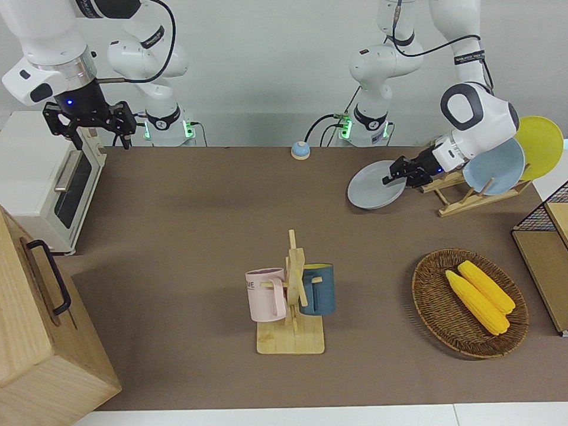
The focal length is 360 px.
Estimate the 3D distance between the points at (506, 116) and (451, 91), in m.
0.134
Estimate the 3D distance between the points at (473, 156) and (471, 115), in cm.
10.9
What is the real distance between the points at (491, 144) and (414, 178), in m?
0.216
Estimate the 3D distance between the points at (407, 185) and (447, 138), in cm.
18.9
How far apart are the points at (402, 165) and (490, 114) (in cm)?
23.3
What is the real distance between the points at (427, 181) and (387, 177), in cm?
11.3
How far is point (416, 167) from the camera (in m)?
0.993
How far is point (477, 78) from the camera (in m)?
0.935
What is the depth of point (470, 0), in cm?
81.2
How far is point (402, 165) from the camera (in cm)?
98.1
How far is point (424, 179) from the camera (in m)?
1.048
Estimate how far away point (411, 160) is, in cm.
99.3
